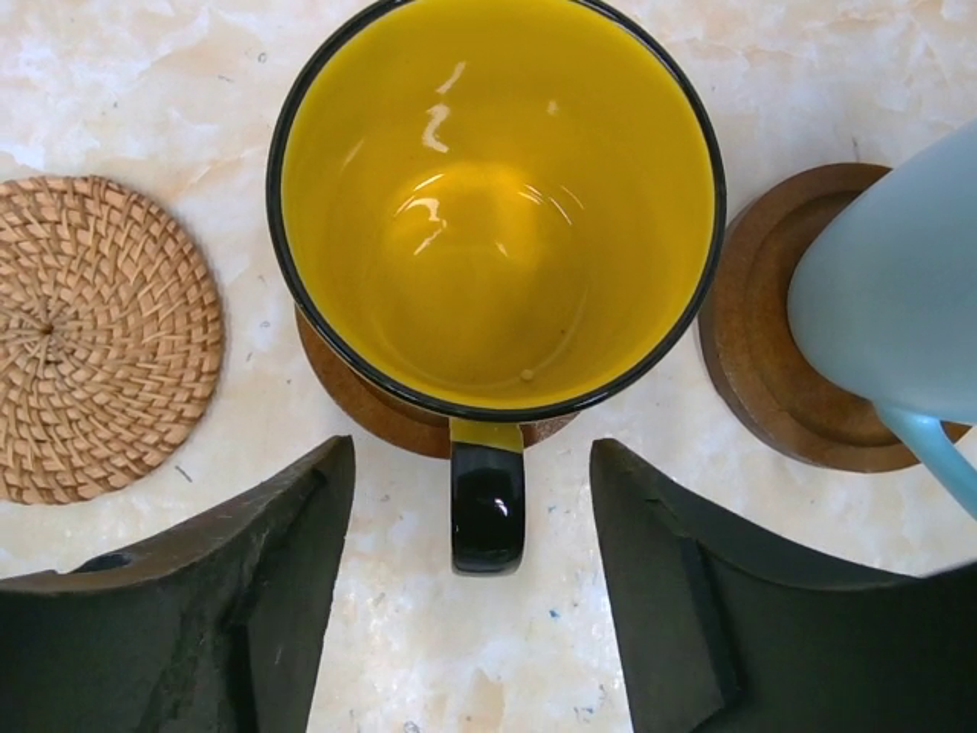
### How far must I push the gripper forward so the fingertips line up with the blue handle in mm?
18 mm.

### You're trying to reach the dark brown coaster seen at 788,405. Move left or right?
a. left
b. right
b

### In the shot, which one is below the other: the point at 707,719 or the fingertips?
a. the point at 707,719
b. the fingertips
a

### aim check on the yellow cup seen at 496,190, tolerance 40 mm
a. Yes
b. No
a

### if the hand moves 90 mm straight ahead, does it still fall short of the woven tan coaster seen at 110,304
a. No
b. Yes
a

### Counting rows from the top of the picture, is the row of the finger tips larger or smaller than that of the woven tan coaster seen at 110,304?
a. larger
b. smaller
a

